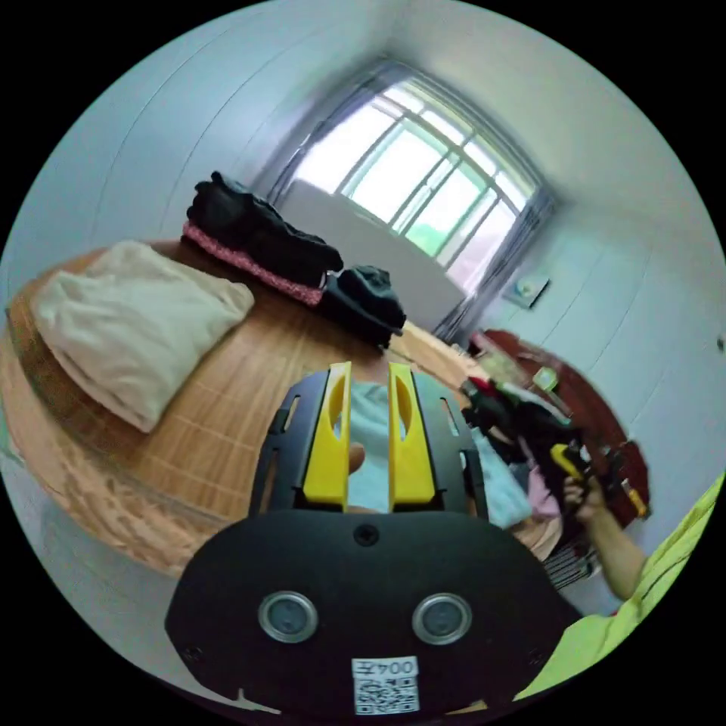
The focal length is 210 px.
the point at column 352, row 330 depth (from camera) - 84.5 cm.
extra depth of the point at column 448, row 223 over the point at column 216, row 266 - 163.9 cm.
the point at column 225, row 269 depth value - 61.0 cm.
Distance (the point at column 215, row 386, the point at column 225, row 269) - 54.7 cm.
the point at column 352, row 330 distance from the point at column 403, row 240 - 197.4 cm.
